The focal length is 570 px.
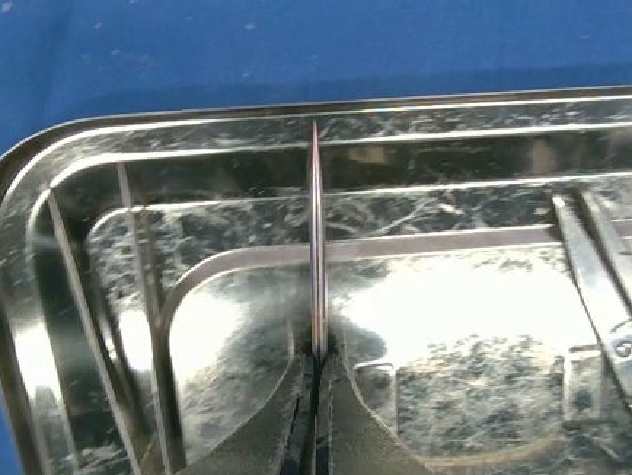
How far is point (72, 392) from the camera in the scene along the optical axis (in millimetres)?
149

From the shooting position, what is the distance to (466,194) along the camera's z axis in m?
0.14

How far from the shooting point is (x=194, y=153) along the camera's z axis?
135 mm

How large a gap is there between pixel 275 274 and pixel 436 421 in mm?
62

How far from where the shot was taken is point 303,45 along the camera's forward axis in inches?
5.19

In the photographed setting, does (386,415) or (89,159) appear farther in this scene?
(386,415)

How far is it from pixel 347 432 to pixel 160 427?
0.08m

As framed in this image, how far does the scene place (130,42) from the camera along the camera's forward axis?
0.431ft

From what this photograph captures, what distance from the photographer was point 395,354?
0.492 feet

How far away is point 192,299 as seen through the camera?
0.478ft

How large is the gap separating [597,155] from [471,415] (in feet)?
0.26

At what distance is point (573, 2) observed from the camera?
0.13 meters

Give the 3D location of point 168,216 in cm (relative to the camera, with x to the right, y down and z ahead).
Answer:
(-3.6, -0.5, 14.1)

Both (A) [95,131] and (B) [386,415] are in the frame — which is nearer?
(A) [95,131]

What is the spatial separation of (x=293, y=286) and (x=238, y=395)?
0.113 feet

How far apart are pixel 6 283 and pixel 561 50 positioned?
0.14 m

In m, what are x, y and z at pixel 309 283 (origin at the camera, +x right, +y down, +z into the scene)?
(-0.002, 0.012, 0.145)

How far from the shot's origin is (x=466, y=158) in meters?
0.14

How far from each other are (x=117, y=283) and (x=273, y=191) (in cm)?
4.5

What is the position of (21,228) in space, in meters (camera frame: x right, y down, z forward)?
(-0.069, -0.002, 0.137)
